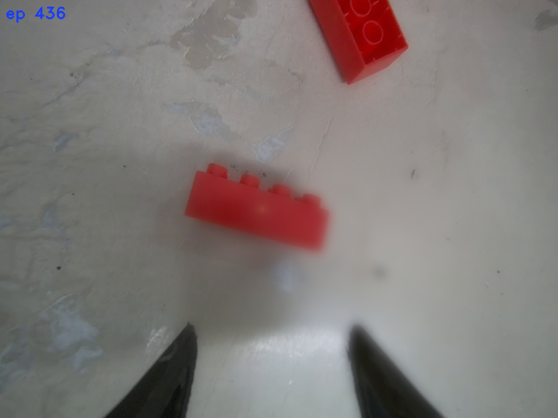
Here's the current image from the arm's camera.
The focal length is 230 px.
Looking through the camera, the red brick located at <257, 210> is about 0.10 metres away.
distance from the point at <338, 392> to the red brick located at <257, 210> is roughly 0.12 metres
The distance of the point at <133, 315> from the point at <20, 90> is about 0.12 metres.
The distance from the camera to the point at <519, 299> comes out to 0.17 metres.
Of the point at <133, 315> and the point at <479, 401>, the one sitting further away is the point at <479, 401>.
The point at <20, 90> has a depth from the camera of 0.11 metres.
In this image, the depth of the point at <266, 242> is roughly 0.14 metres.
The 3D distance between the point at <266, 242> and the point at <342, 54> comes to 0.11 metres.
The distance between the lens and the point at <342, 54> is 0.14 metres.
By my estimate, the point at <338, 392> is 0.14 metres from the camera.
